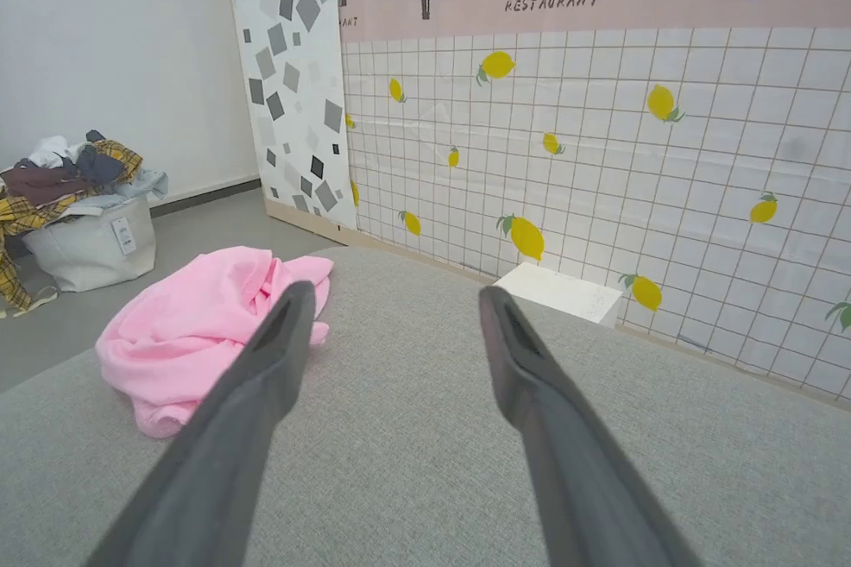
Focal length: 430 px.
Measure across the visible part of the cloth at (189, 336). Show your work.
Physical size ≈ 17.1 cm
Opposite edges: (123, 391), (280, 261)
Size in pixels = √((280 - 123)² + (391 - 261)²) = 204 px
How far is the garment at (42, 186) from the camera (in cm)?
110.9
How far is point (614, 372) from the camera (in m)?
0.339
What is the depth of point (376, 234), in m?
1.329
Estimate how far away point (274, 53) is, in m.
1.337
